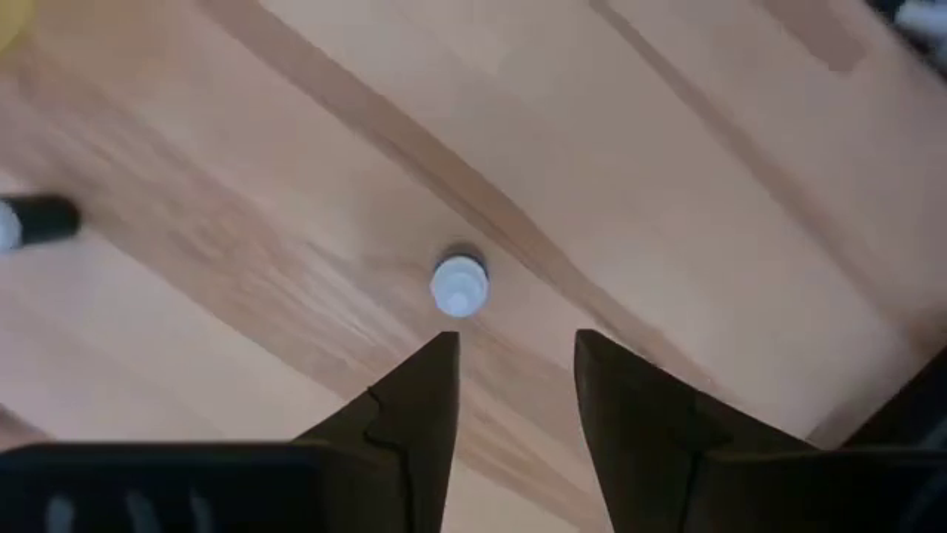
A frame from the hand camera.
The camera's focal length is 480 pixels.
how far ahead along the gripper direction is the white-capped food coloring bottle at pixel 460,286
Say it as you would aloud.
Answer: Forty-two millimetres
How far must I translate sideways so my jaws align with the white-capped food coloring bottle at pixel 460,286? Say it as you would aloud.
Answer: Fifteen millimetres to the left
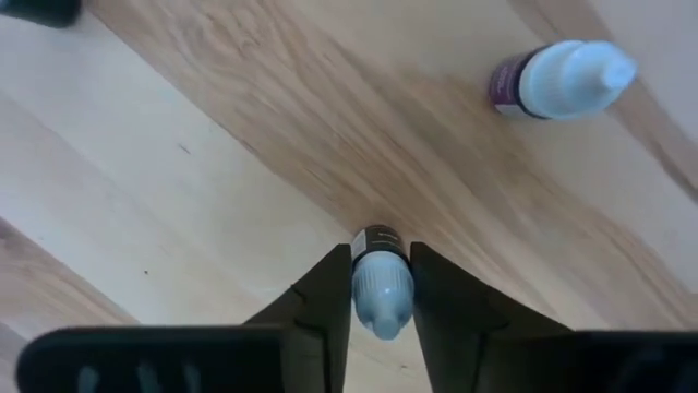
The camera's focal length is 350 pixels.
How far must I translate sideways so my jaws align with the food coloring bottle at pixel 381,286? Say it as you would aloud.
Answer: Three millimetres to the left
